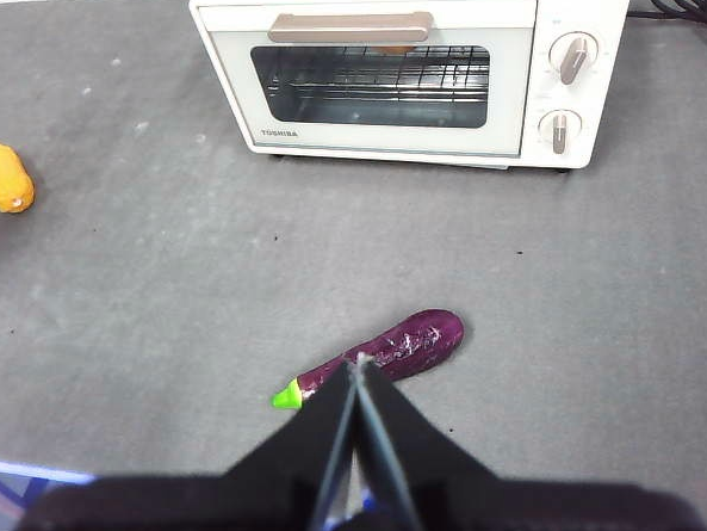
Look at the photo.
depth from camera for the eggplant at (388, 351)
42.5 centimeters
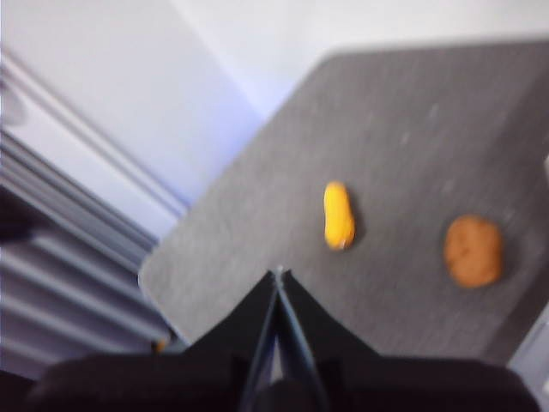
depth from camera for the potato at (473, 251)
43.7 centimeters
